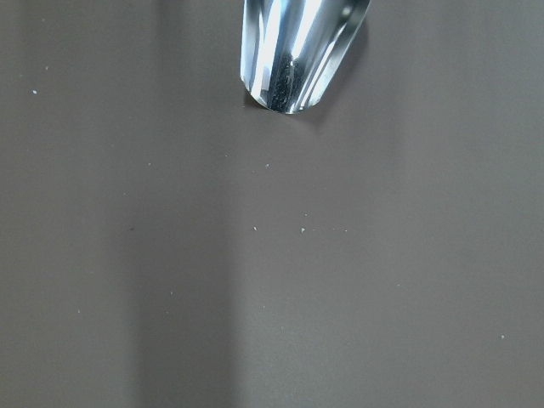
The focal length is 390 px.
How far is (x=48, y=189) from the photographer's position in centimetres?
34.4

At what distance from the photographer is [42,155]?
1.128 ft

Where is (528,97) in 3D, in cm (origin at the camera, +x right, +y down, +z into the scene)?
(21.8, -9.0, 33.4)

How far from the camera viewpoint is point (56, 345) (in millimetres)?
345

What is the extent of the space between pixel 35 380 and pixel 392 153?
37.0 cm

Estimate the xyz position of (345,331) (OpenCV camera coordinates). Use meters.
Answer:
(0.062, 0.111, 0.339)

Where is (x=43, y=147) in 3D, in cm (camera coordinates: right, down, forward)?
(-20.1, -4.8, 34.4)

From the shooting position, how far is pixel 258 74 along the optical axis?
1.046ft

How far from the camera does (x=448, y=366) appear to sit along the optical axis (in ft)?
1.11

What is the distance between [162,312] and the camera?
34.3 centimetres

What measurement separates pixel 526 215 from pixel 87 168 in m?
0.38

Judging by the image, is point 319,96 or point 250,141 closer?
point 319,96

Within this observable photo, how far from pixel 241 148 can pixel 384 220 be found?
0.14 m

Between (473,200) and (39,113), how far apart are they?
15.09 inches

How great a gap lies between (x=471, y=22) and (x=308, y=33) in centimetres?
14.4

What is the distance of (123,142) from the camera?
13.48 inches

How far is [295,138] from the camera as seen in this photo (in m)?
0.34

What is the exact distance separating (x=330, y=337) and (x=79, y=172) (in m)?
0.26

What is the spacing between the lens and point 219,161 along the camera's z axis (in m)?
0.34

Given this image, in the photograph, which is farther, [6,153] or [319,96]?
[6,153]
